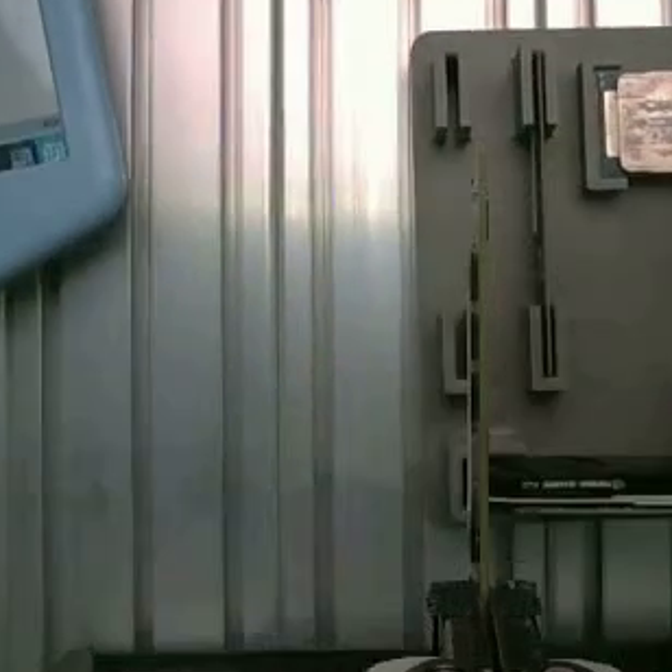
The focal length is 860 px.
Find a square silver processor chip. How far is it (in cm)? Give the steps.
Position in the image: (666, 110)
Edges: (667, 73), (667, 173)
Size in the image = 173 − 73 = 100 px
True size ≈ 4.3 cm
Depth = focal length × true size ÷ size in the image = 860 × 4.3 ÷ 100 = 37.0 cm
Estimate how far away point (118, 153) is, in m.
0.347
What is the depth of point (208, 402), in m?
0.377
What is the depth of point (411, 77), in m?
0.379
